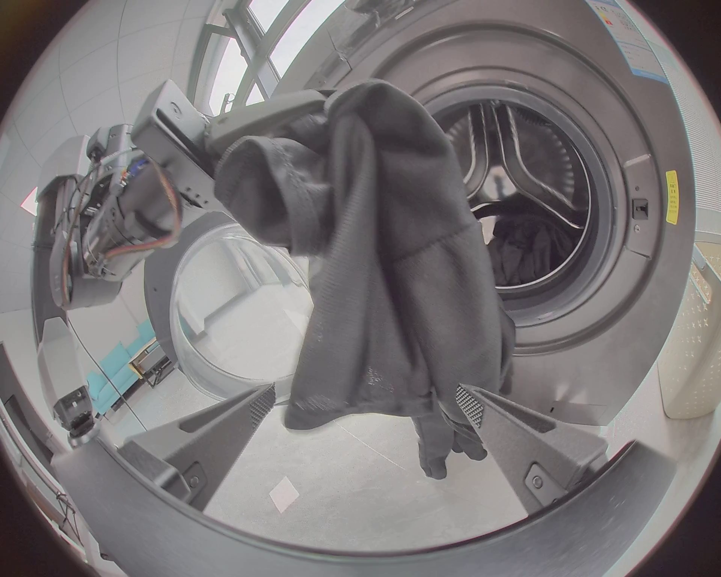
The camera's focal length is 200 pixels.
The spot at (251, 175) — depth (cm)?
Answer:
7.3 cm
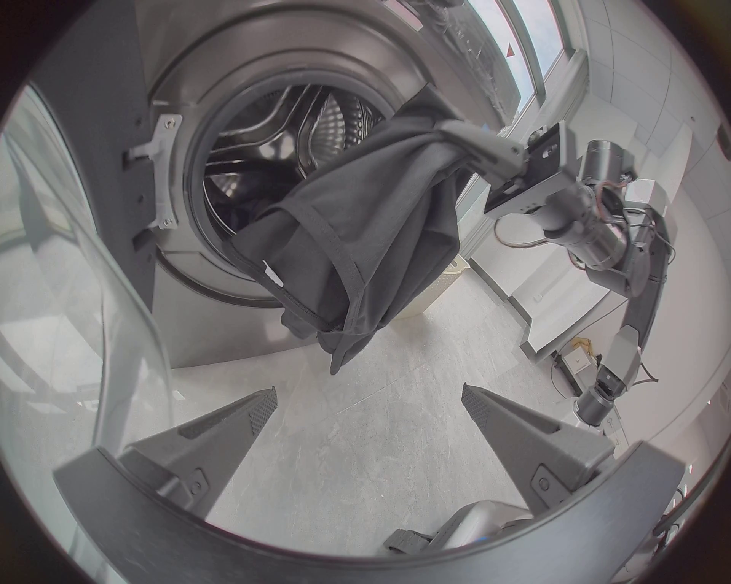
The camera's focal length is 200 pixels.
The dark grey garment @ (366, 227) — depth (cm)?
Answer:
13.4 cm
